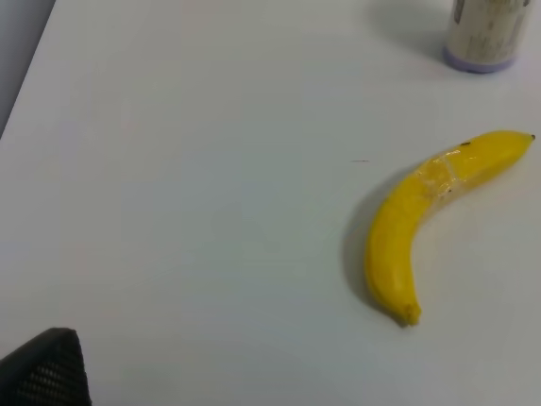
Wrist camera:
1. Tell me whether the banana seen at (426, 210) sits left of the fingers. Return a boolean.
False
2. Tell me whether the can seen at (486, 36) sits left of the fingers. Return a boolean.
False
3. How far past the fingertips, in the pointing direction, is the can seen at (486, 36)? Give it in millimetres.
380 mm
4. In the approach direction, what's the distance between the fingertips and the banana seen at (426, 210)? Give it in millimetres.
270 mm
